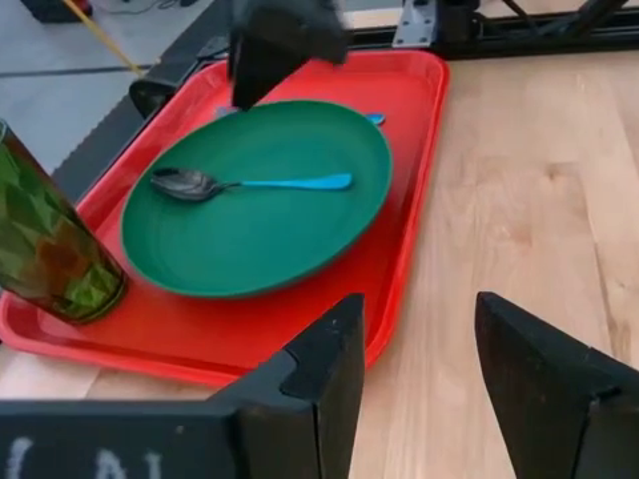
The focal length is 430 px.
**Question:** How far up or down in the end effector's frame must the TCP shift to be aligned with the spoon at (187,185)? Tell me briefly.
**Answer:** Shift 1.4 inches down.

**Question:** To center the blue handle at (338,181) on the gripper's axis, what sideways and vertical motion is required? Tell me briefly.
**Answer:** Go 2.0 inches to the left and 1.2 inches down.

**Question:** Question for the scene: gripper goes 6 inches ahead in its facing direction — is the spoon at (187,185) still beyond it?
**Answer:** Yes.

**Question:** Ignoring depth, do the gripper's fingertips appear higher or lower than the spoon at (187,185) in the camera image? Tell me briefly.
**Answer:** In the camera image, the gripper's fingertips appear lower than the spoon at (187,185).

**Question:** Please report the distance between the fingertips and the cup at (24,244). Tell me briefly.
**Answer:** Something like 12.5 inches.

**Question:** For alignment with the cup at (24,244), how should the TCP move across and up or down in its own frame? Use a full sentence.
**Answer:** It's 10.1 inches to the left and 1.8 inches down in the gripper's frame.

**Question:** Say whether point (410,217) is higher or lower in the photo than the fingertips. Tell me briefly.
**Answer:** In the photo, point (410,217) appears higher than the fingertips.

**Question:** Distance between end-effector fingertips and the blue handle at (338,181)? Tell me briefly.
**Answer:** About 12.6 inches.

